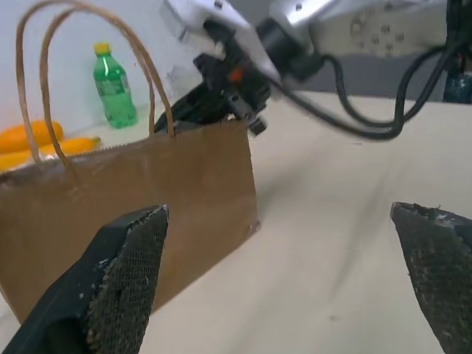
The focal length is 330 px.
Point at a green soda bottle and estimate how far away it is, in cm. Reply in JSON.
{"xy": [110, 75], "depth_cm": 61.7}
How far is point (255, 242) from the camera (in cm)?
31.7
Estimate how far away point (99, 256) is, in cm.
6.7
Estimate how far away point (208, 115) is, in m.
0.28
